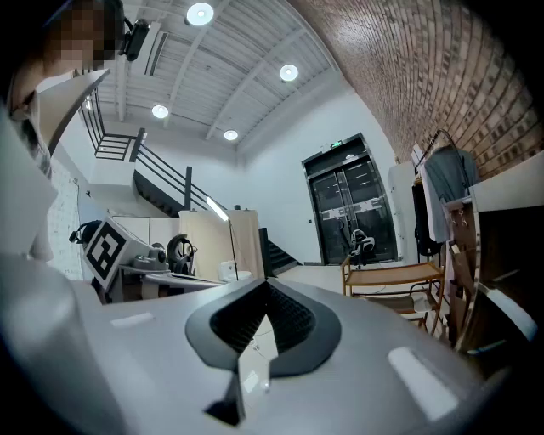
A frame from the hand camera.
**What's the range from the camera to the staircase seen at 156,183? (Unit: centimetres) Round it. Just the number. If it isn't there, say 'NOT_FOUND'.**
291

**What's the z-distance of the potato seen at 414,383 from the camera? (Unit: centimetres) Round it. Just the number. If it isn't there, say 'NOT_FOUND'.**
NOT_FOUND

